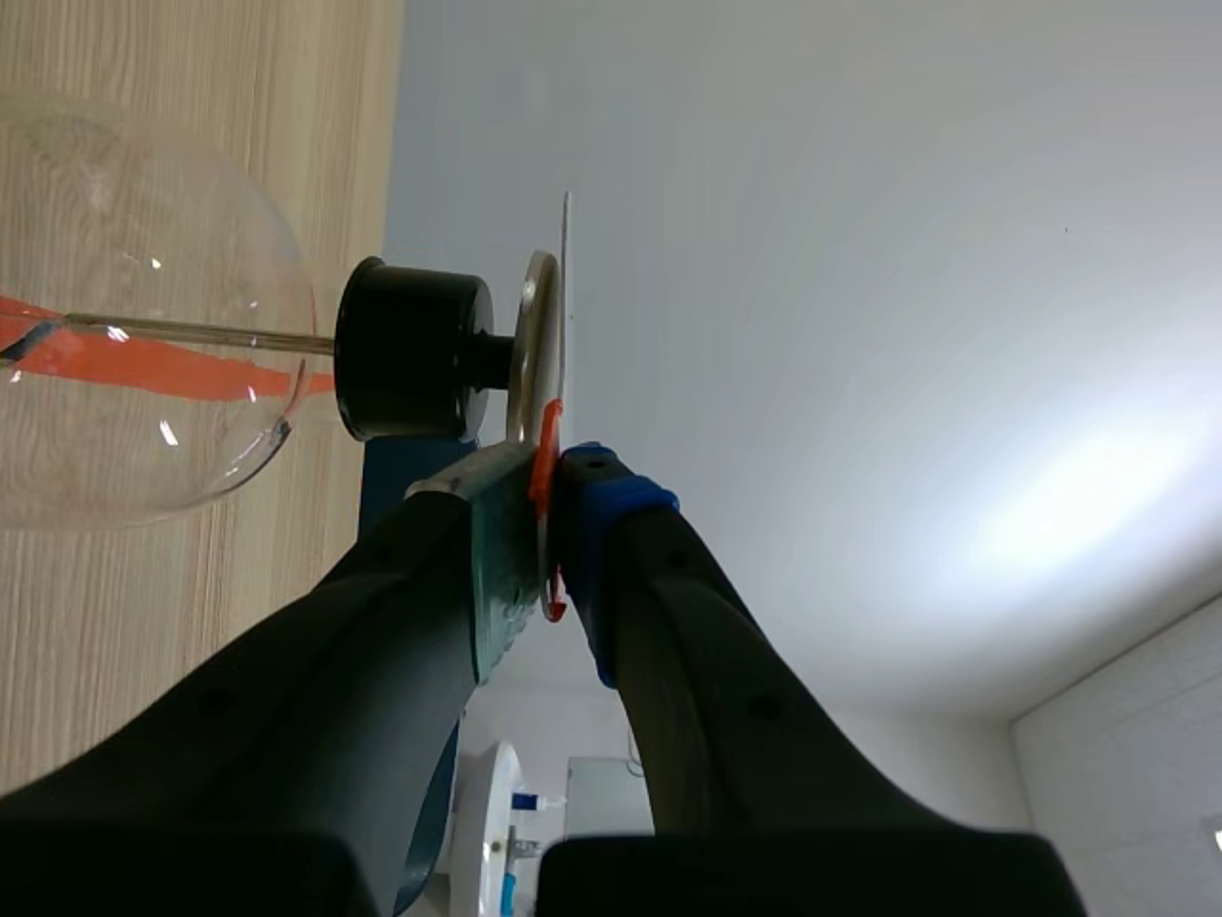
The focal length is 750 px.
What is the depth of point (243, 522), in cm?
35.9
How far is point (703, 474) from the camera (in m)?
1.659
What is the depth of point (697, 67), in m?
0.959
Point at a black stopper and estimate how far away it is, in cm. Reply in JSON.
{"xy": [417, 354], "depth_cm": 14.9}
